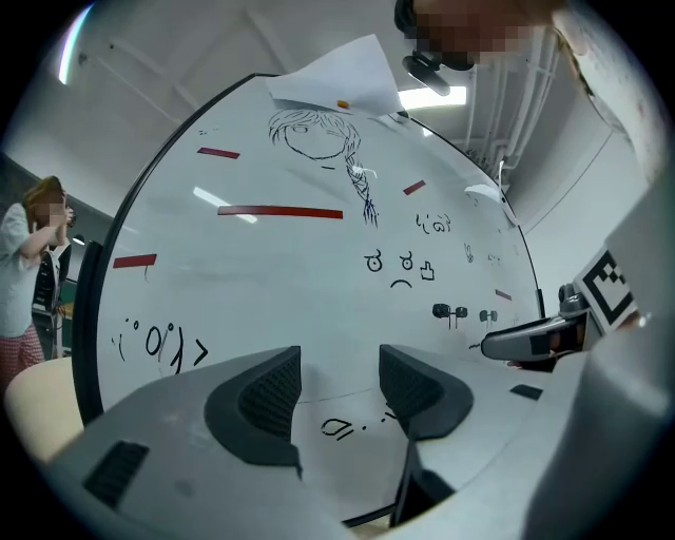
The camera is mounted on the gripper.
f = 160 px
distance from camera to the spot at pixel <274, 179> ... 15.7 cm
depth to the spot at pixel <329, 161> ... 19.1 cm
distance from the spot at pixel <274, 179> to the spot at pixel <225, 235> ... 8.3 cm
